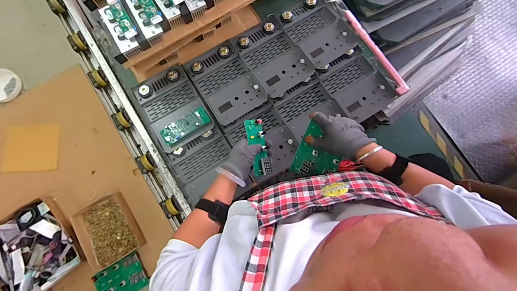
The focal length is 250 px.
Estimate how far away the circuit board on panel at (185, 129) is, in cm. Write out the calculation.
Opposite edges: (163, 140), (206, 112)
Physical size ≈ 13.5 cm
Size in the image = sqrt((206 - 163)^2 + (140 - 112)^2) = 51 px
Distance from the camera = focal length * physical size / size in the image = 250 * 13.5 / 51 = 66.2 cm
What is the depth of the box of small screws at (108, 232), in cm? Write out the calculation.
Opposite edges: (91, 203), (121, 258)
Physical size ≈ 17.6 cm
Size in the image = sqrt((121 - 91)^2 + (258 - 203)^2) = 63 px
Distance from the camera = focal length * physical size / size in the image = 250 * 17.6 / 63 = 69.8 cm
